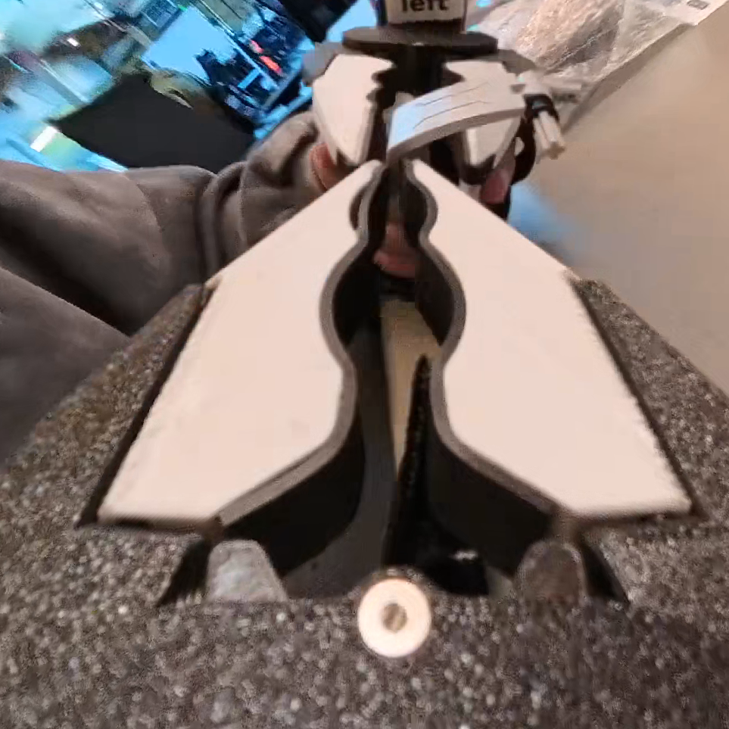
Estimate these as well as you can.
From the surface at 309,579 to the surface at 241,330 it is 17.2 centimetres.
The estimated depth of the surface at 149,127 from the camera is 130.5 centimetres.
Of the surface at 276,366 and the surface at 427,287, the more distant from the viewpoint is the surface at 427,287.
